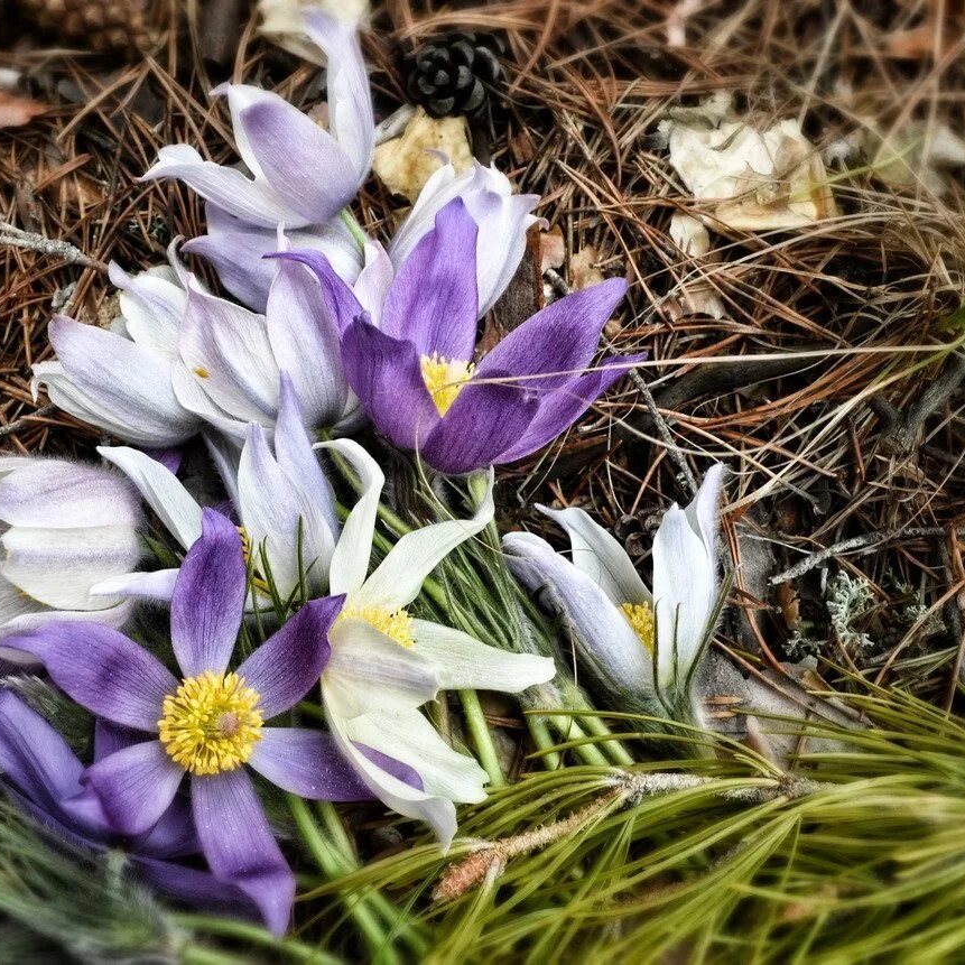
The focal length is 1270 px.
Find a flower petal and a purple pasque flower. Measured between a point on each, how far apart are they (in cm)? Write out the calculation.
Flower petal: at (101, 670), depth ≈ 19.7 cm
Purple pasque flower: at (205, 716), depth ≈ 19.8 cm
Gap in the image plane ≈ 1.8 cm
Depth gap = 19.8 − 19.7 = 0.1 cm
Straight-line distance = √(gap in the image plane² + depth gap²) = √(1.8² + 0.1²) = 1.8 cm
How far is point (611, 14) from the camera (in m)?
0.27
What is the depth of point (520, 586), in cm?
23.2
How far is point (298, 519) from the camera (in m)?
0.20
